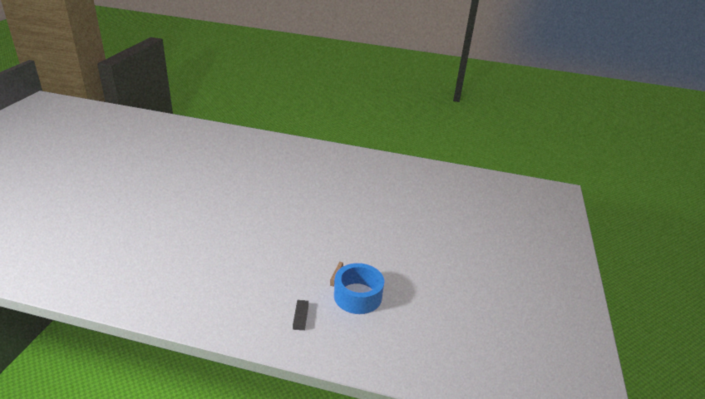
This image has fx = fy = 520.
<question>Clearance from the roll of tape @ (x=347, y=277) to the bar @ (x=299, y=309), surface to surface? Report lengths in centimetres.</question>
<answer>6</answer>
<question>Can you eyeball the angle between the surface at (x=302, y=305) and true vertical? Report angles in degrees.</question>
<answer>90</answer>
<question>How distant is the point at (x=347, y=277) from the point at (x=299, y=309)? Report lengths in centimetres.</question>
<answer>13</answer>
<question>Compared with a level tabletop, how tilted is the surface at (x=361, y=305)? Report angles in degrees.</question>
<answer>90</answer>
